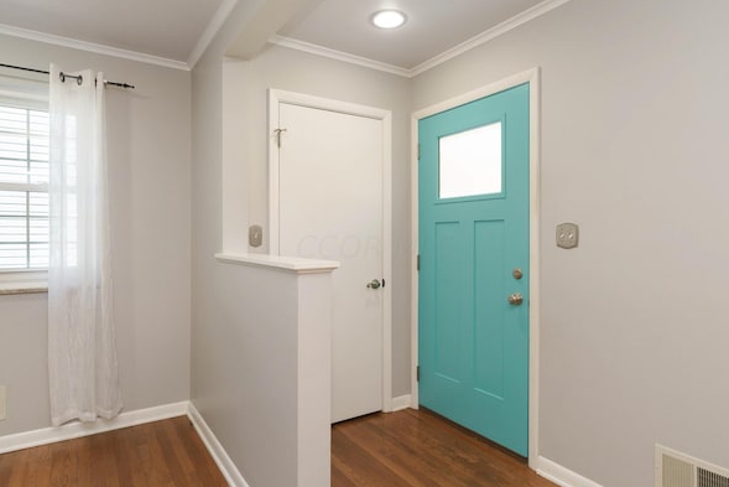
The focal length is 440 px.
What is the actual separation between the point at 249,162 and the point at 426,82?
1.36 m

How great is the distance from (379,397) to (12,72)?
2.96 meters

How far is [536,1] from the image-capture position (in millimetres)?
2229

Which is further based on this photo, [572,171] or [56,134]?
[56,134]

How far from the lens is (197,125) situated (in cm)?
294

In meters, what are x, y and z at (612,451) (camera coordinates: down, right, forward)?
(0.94, 1.12, 1.97)

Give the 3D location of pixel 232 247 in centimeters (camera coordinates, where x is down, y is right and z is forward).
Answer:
(2, -73, 247)

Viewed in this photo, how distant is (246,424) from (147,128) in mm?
2029

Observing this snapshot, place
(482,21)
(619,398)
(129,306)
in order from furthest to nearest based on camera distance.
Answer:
(129,306) → (482,21) → (619,398)

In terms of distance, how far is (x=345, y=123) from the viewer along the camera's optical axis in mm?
2950

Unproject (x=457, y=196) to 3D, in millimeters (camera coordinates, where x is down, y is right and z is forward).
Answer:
(-301, 595, 2828)

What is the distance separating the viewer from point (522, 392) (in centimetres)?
239

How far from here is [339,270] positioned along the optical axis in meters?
2.96

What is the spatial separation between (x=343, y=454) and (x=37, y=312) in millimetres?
1988

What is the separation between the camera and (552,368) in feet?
7.33

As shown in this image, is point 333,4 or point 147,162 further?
point 147,162

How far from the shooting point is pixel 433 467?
2.35 meters

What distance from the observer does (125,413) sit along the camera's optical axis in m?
2.92

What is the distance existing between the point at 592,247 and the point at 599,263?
0.08 m

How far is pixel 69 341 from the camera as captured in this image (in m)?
2.67

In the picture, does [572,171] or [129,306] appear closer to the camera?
[572,171]

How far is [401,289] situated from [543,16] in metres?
1.88

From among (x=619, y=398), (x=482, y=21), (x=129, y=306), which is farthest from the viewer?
(x=129, y=306)
